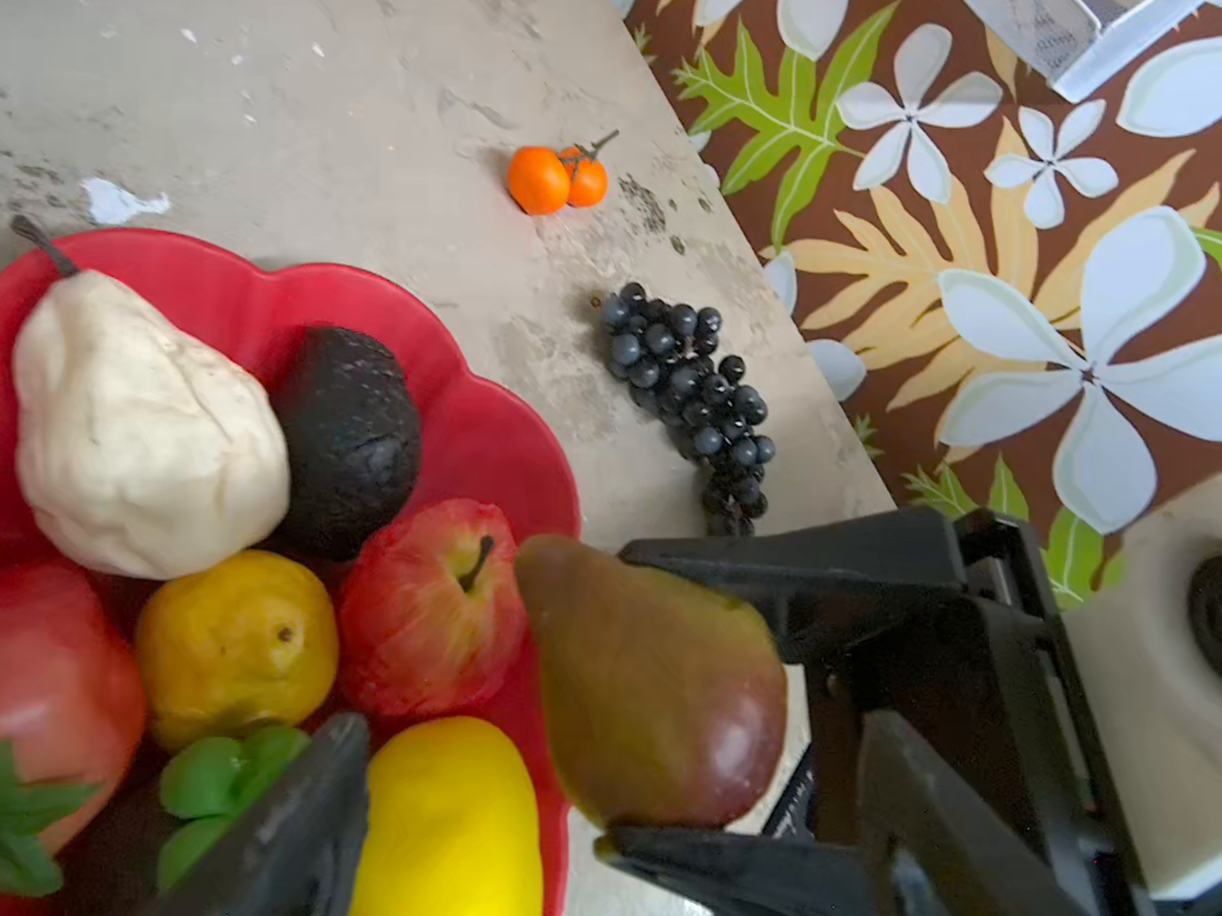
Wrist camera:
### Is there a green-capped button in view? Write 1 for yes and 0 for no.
0

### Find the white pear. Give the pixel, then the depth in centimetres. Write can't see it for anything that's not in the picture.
x=128, y=425, 18.4 cm

